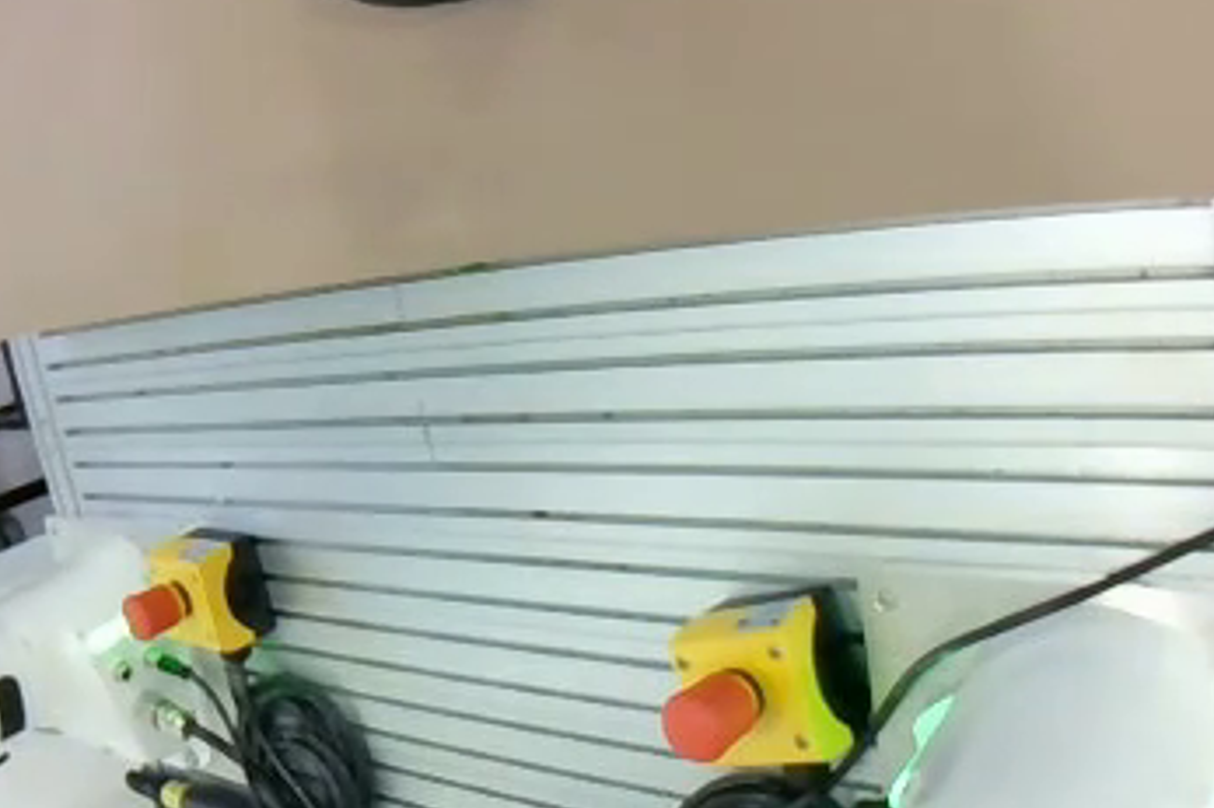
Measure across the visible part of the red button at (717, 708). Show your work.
Physical size ≈ 5.1 cm
Edge pixels: (671, 748), (751, 679)
Size in the image = √((751 − 671)² + (748 − 679)²) = 106 px
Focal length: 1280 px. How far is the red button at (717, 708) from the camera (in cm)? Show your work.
Distance = focal length × physical size ÷ size in the image = 1280 × 5.1 ÷ 106 = 61.6 cm
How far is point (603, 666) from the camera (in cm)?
76.9
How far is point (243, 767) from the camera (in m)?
1.016
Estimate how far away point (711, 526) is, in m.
0.678
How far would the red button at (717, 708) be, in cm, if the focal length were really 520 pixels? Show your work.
Distance = focal length × physical size ÷ size in the image = 520 × 5.1 ÷ 106 = 25.0 cm
